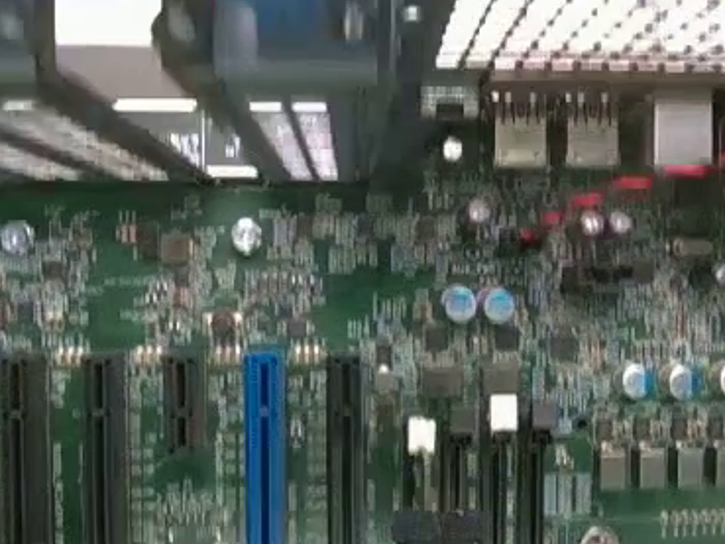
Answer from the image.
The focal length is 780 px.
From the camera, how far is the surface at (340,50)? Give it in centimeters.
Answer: 9.7 cm.
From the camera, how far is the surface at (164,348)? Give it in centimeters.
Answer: 20.4 cm.
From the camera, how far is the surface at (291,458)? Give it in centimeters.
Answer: 20.4 cm.
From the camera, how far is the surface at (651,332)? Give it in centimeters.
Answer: 20.5 cm.
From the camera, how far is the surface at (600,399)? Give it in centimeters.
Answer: 20.5 cm.
